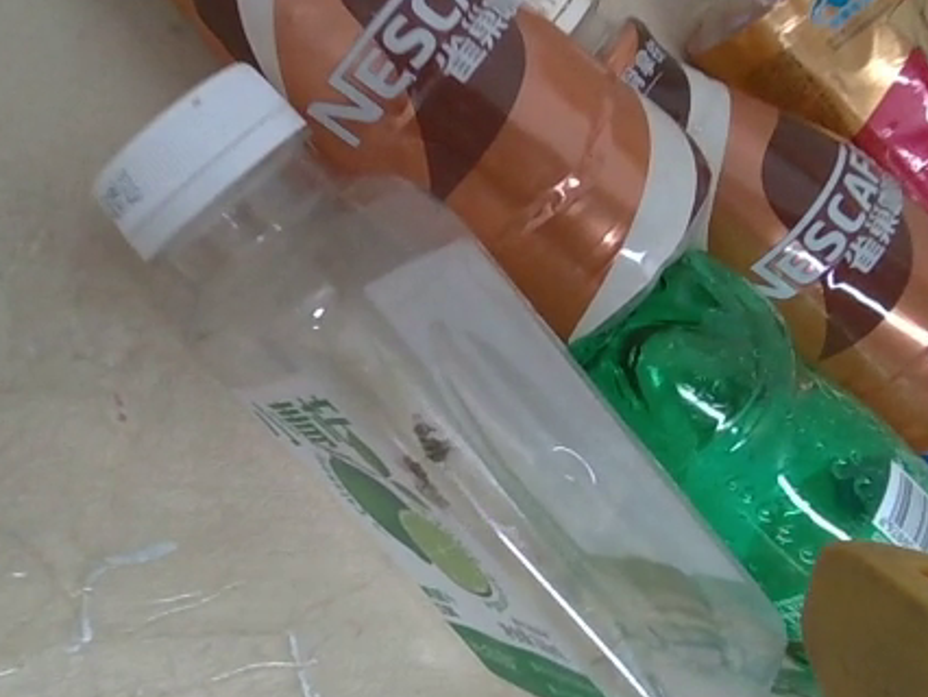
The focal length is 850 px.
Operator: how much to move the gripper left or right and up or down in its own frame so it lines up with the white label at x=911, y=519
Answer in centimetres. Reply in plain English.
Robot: Aligning the claw with the white label at x=911, y=519 in gripper coordinates takes 12.1 cm right and 5.9 cm down.
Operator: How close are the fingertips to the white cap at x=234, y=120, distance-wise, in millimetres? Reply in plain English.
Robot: Straight-line range from the fingertips to the white cap at x=234, y=120: 86 mm.
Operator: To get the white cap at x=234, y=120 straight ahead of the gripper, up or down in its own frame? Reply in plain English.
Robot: In the gripper's frame, pointing straight at the white cap at x=234, y=120 requires the gripper to move up.
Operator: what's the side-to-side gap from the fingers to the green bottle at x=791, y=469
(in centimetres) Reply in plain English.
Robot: Lining my fingers up with the green bottle at x=791, y=469 takes a sideways move of 9.0 cm right.
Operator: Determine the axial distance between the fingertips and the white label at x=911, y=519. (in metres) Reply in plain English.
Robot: The white label at x=911, y=519 lies ahead of the gripper tips, along the gripper axis, by 0.077 m.
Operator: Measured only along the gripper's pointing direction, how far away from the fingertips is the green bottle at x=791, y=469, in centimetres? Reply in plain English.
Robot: Measured along the approach axis, the fingertips are short of the green bottle at x=791, y=469 by 7.7 cm.
